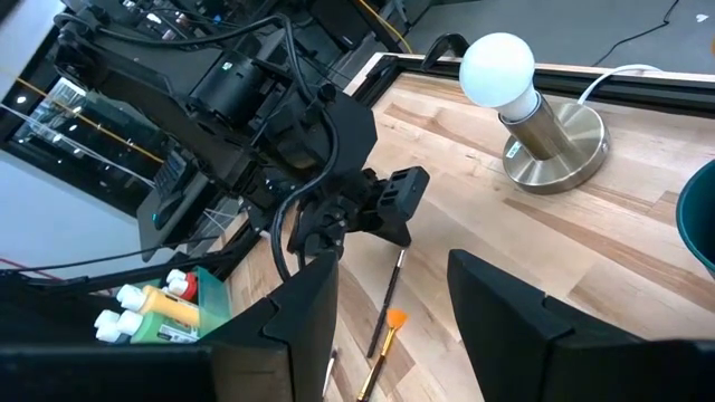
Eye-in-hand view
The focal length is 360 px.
A person stands in front of the camera, facing it. Which of their hands, left or right, is nearer to the dark cup at [696, 201]? Left
From the camera's perspective, should a hand pushing the dark cup at [696, 201] sideways away from the gripper start on its left or right side? Left
